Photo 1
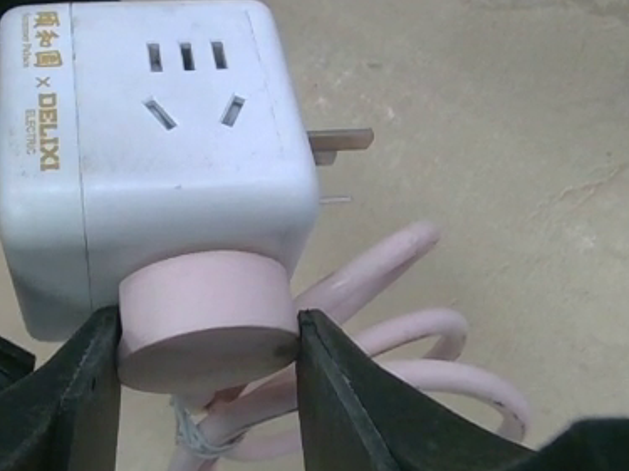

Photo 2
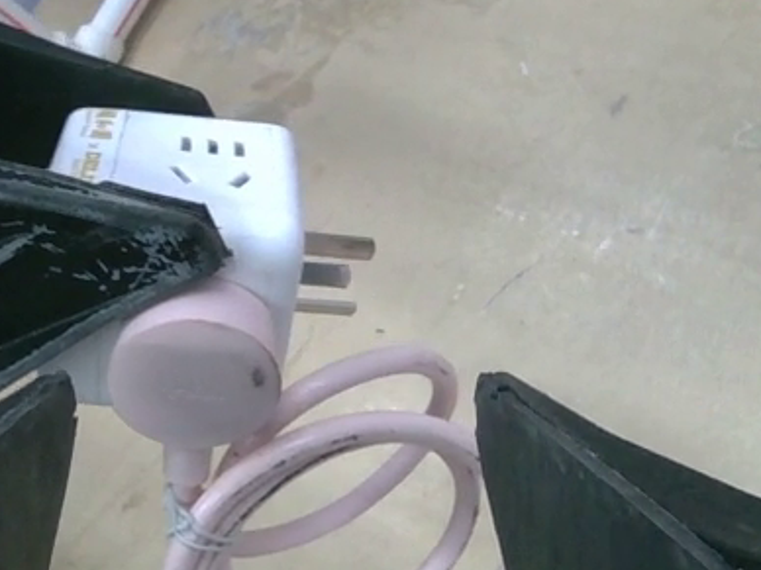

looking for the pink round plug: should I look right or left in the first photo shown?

left

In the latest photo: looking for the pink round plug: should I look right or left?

left

